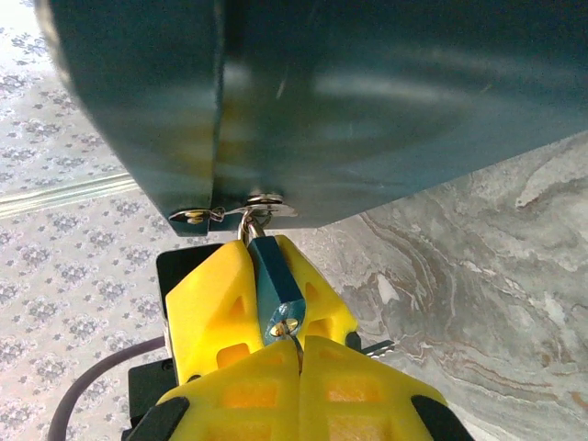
How far from the camera would you say the surface at column 47, row 151 is? I'd estimate 67 cm.
Point to a padlock. column 274, row 278
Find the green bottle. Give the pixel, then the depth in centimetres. This image doesn't seem to have a green bottle in it.
